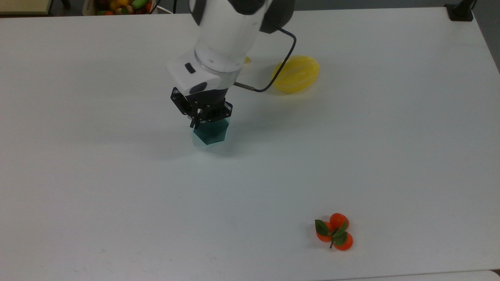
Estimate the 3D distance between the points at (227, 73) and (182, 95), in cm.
15.3
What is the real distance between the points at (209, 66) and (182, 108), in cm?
17.2
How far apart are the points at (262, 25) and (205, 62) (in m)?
0.13
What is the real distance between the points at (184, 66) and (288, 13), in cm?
20.3
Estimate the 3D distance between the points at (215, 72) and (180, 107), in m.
0.17
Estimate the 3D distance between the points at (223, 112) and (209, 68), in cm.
15.8
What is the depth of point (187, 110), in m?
0.73
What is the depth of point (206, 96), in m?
0.64
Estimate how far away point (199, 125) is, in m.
0.77
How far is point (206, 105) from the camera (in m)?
0.69
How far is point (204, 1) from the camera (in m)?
0.54
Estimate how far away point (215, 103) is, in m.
0.66
